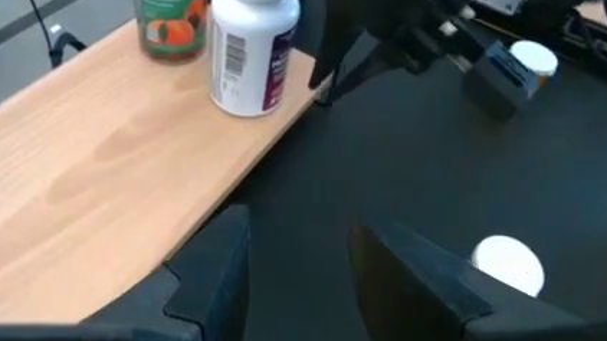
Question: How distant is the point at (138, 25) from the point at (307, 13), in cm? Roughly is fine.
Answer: Approx. 24 cm.

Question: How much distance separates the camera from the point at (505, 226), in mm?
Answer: Approx. 436 mm.

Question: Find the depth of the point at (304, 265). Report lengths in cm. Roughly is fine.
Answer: Approx. 37 cm.

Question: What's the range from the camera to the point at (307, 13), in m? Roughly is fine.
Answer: Approx. 0.57 m.

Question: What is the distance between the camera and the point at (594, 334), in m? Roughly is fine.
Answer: Approx. 0.04 m.

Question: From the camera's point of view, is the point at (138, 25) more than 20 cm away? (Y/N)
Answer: Y.

